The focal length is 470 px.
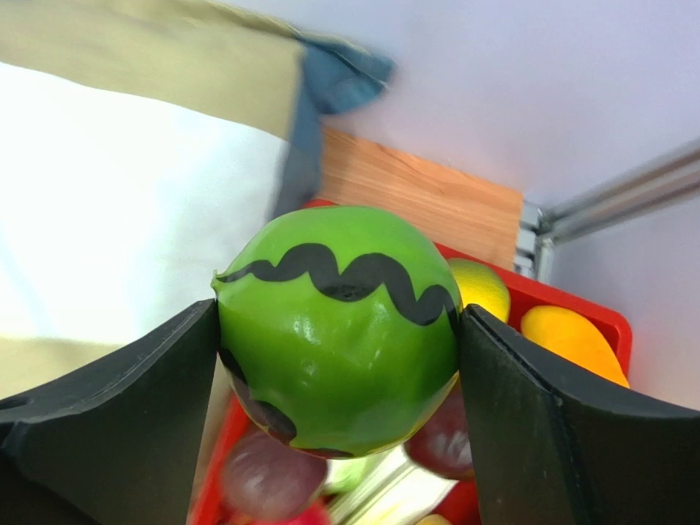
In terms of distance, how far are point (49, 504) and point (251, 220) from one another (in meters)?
0.239

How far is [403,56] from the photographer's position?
0.339 m

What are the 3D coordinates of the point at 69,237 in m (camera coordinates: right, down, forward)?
(-0.145, -0.013, 0.238)

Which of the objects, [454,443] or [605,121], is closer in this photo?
[454,443]

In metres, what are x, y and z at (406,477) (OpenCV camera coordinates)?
(0.043, 0.163, 0.358)

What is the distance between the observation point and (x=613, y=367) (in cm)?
35.0

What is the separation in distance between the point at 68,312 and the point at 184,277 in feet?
0.199

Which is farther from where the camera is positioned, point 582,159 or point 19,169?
point 582,159

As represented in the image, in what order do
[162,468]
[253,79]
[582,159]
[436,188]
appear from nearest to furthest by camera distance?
[162,468] < [253,79] < [582,159] < [436,188]

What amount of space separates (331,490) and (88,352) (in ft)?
0.634

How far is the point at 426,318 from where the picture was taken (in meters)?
0.125

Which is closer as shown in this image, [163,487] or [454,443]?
[163,487]

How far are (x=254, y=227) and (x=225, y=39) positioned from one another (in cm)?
12.5

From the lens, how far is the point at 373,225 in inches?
5.32

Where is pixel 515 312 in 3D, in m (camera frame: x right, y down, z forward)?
(0.137, 0.041, 0.397)

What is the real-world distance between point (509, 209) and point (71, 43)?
39.0 cm

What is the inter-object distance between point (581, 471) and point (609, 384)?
0.078 feet

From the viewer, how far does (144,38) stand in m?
0.276

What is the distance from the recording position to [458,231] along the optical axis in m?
0.459

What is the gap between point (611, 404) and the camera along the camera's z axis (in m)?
0.073

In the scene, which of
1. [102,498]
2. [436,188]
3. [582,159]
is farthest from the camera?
[436,188]

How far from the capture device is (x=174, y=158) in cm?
26.4

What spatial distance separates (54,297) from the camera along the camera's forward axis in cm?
23.4
